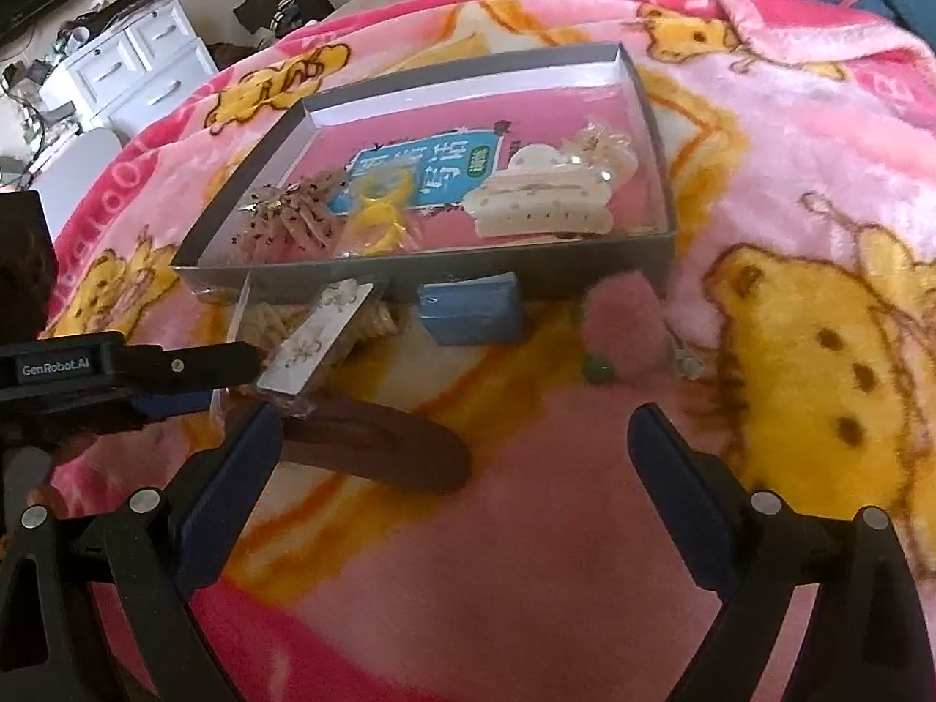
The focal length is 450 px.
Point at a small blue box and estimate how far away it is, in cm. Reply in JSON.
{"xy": [473, 310], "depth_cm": 18.4}
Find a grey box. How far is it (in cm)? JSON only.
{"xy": [562, 268], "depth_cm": 18.9}
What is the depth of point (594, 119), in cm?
29.8
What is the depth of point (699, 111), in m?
0.269
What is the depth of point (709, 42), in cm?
32.7
